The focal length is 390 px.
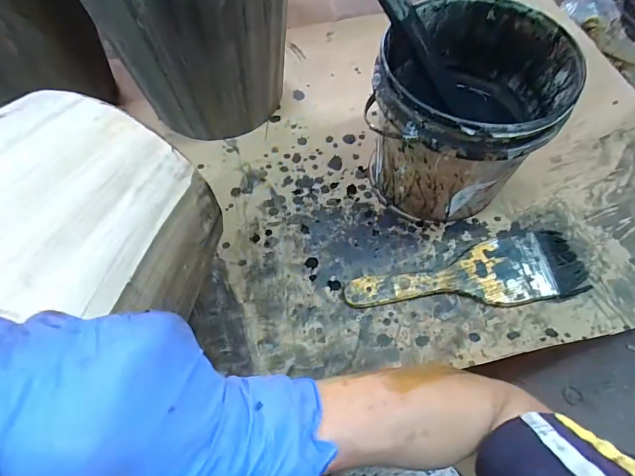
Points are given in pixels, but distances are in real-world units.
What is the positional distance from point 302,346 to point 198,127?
0.297 m

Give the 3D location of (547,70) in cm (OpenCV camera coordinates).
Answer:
(22.6, -16.5, 37.9)

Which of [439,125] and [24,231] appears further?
[439,125]

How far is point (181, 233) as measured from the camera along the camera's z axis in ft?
0.873

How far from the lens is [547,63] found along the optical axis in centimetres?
37.8

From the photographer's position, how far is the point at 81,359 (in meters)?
0.129

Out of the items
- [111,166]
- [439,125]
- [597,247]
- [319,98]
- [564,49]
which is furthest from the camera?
[319,98]

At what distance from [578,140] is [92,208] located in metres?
0.517

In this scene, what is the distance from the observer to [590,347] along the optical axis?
1039 millimetres

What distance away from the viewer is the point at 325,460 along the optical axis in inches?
6.66

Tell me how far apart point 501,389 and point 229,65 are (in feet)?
1.282

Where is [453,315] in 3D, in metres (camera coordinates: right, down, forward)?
(0.142, 0.080, 0.401)

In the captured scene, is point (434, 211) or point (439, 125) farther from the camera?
point (434, 211)

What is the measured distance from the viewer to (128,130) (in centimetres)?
25.7

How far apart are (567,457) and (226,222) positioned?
374mm

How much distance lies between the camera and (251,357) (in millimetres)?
384

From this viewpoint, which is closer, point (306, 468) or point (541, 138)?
point (306, 468)

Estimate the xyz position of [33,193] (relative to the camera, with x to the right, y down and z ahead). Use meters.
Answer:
(-0.145, -0.023, 0.203)

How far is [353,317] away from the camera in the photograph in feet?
1.317

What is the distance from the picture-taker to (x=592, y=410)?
3.366 feet

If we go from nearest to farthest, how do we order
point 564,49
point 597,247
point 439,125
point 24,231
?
1. point 24,231
2. point 439,125
3. point 564,49
4. point 597,247

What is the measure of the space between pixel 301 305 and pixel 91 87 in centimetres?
38.1

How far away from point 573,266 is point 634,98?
21.2 centimetres
